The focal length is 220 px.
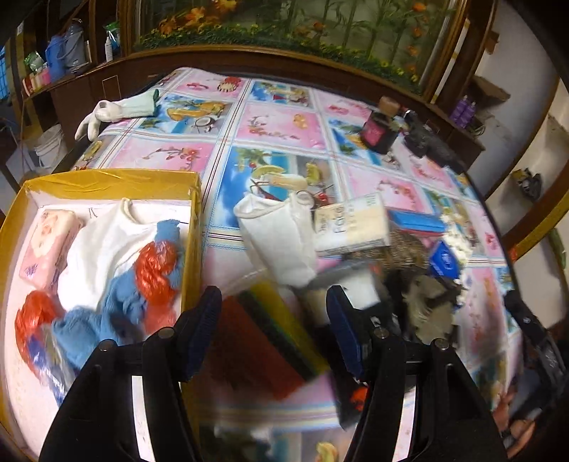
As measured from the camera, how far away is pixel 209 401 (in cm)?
11.0

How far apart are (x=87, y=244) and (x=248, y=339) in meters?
0.137

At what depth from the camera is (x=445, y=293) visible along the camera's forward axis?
0.124 m

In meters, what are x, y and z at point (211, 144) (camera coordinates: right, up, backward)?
(-0.077, 0.111, -0.249)

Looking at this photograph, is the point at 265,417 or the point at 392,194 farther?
the point at 392,194

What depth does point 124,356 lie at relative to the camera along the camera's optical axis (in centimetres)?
6.0

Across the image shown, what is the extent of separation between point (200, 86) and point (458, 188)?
56.7cm

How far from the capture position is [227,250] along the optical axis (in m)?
0.176

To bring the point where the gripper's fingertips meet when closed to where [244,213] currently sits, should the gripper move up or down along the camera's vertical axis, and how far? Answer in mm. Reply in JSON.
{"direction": "up", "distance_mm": 49}

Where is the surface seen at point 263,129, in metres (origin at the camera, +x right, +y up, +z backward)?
(-0.015, 0.148, -0.287)

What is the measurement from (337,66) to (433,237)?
42.19 inches

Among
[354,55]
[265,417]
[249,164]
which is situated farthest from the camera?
[354,55]

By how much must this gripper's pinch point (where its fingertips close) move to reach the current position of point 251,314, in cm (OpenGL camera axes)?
(-1.4, -1.8, -0.5)

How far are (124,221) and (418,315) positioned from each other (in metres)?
0.223

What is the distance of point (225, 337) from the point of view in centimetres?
12.8

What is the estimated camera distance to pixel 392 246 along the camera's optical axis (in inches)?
6.08

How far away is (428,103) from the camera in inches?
36.01

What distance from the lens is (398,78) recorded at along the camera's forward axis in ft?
2.847

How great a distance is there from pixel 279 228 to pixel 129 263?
10.5 centimetres

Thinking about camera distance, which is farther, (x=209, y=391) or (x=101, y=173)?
(x=101, y=173)

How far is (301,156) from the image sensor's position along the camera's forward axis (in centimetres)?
26.4

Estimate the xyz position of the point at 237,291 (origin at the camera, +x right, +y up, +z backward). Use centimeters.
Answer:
(-2.5, -4.0, -14.7)

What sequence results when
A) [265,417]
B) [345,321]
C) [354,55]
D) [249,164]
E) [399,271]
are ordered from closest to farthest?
[345,321] → [265,417] → [399,271] → [249,164] → [354,55]

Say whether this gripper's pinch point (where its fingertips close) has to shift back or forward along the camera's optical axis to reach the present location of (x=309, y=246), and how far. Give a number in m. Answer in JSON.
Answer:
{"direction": "forward", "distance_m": 0.021}

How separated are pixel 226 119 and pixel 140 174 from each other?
0.187m

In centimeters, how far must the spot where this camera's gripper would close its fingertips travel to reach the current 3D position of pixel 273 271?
2.2
